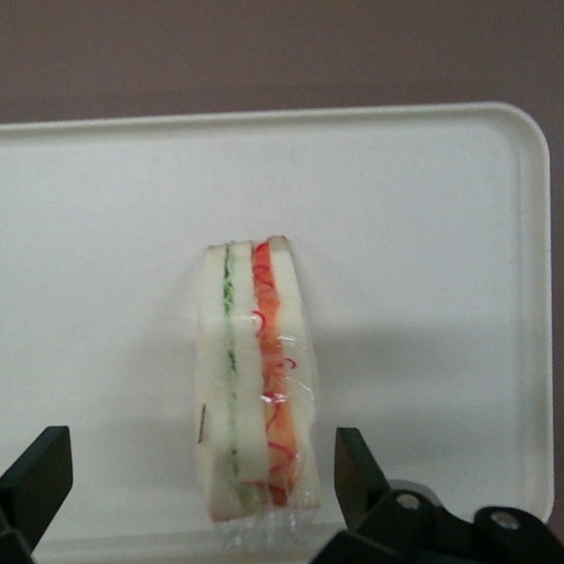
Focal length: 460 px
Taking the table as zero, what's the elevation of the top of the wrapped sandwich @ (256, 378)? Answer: Its top is 10.0 centimetres up.
